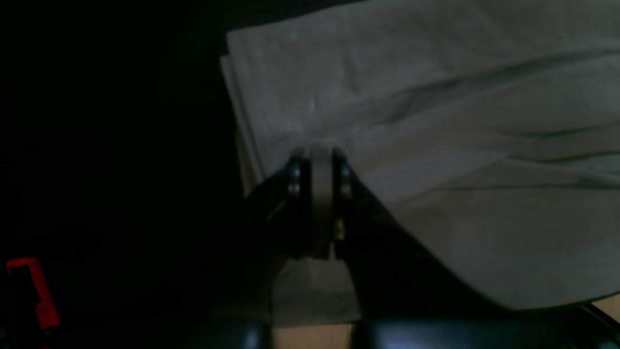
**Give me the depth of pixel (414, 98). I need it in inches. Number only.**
6.2

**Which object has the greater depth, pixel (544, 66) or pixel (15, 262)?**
pixel (15, 262)

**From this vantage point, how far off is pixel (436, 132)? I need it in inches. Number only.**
6.2

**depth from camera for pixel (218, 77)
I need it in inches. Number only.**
6.4

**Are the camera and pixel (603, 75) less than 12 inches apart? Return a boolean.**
True

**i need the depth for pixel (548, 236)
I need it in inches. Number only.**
6.4

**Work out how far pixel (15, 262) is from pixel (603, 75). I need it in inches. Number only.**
16.1

